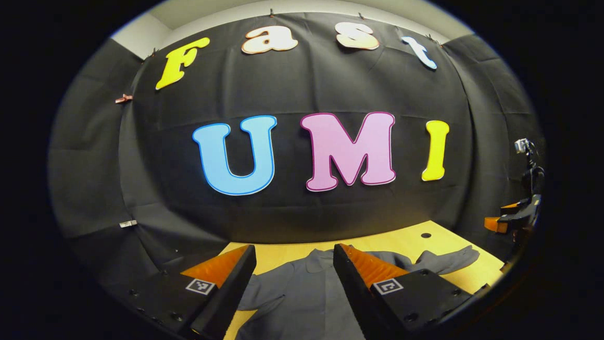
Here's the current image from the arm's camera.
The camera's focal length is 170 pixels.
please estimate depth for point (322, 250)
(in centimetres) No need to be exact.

I'd say 62 centimetres.

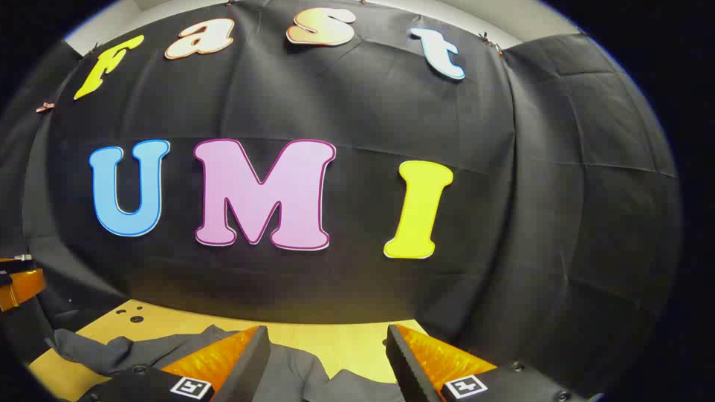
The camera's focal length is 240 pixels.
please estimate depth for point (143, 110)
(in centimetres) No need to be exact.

I'd say 42 centimetres.

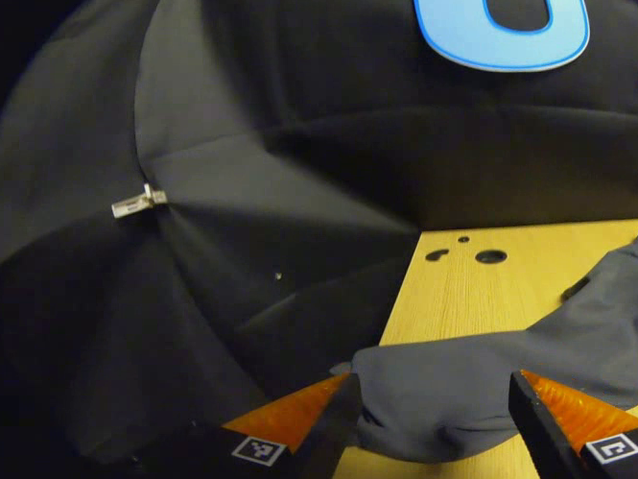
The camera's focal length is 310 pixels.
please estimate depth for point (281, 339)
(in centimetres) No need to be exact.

I'd say 55 centimetres.

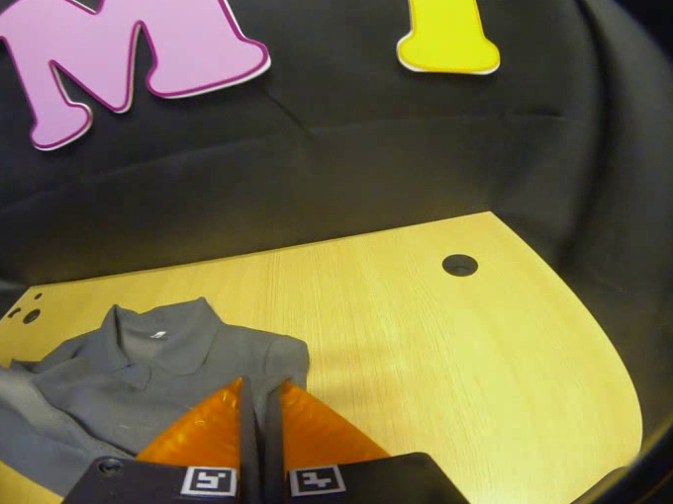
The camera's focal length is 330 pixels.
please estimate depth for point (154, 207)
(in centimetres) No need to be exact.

I'd say 41 centimetres.

